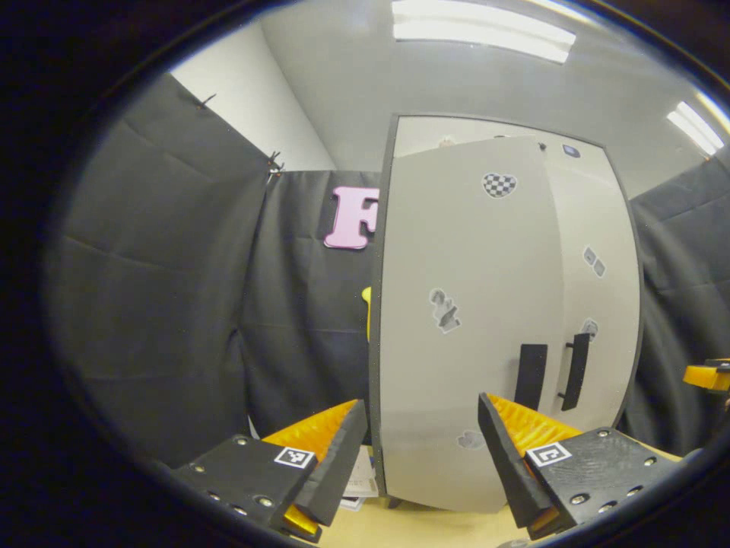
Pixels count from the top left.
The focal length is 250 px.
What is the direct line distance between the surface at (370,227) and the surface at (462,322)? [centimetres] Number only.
84.5
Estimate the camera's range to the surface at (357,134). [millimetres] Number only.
2438
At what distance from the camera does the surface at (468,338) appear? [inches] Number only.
11.3
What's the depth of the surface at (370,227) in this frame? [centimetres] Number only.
107.6
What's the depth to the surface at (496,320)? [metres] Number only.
0.270
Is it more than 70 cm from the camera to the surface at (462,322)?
Nope.
